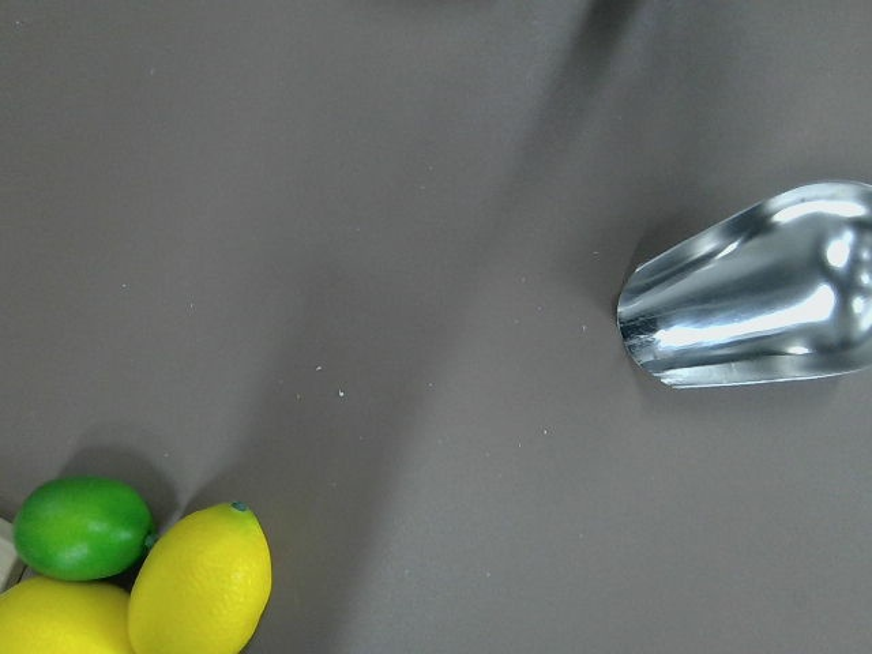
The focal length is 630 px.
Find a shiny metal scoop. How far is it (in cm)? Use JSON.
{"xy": [760, 299], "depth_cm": 33.5}
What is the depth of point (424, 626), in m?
0.36
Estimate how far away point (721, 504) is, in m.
0.35
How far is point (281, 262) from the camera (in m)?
0.36
